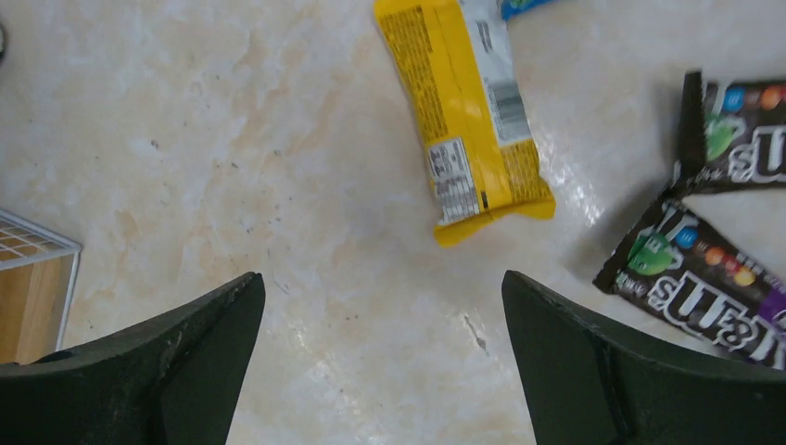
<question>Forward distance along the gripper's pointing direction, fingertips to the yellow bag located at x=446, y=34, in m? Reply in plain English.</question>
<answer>To be level with the yellow bag located at x=446, y=34, the gripper must still advance 0.117 m.</answer>
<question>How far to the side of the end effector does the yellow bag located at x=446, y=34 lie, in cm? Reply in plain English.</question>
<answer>The lateral shift required before the jaws line up with the yellow bag located at x=446, y=34 is 3.0 cm to the right.</answer>
